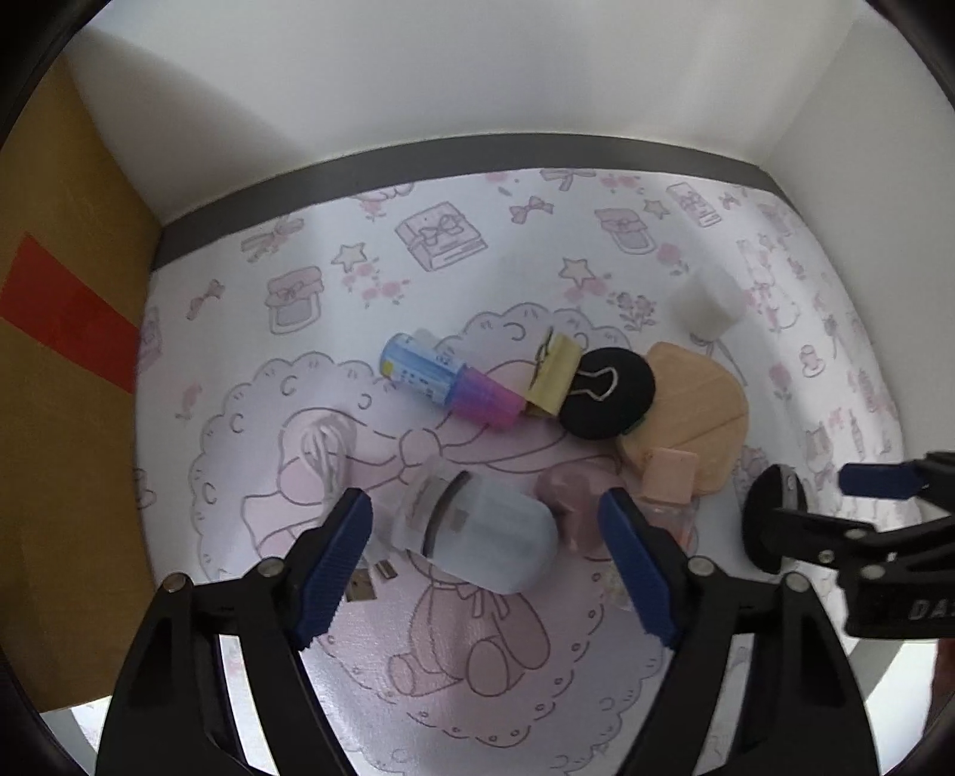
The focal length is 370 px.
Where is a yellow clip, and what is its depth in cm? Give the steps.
Pixel: (558, 354)
Edges: (536, 366), (571, 380)
Span in pixels = √((571 - 536)² + (380 - 366)²) = 38 px
Physical span ≈ 1.5 cm
Distance from the camera = focal length × physical span / span in pixels = 370 × 1.5 / 38 = 14.6 cm
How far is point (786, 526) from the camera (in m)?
0.12
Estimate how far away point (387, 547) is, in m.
0.13
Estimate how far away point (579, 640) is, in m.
0.12
